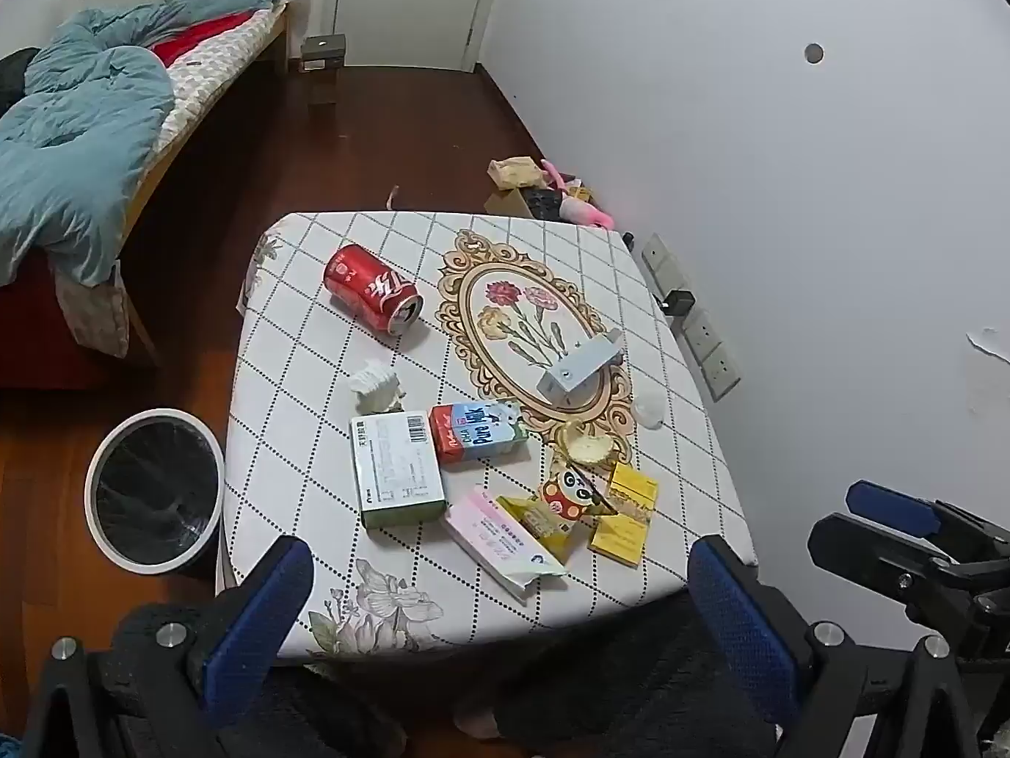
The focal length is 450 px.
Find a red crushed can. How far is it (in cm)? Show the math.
Pixel: (387, 300)
Edges: (354, 311), (390, 267)
Size in pixels = sqrt((390 - 354)^2 + (311 - 267)^2) = 57 px
Actual size: about 6.2 cm
Distance from the camera = focal length * actual size / size in pixels = 450 * 6.2 / 57 = 48.9 cm
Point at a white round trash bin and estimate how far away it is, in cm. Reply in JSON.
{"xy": [155, 476], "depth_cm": 59.8}
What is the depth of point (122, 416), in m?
0.750
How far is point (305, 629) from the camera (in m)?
0.325
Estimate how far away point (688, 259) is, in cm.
93.6
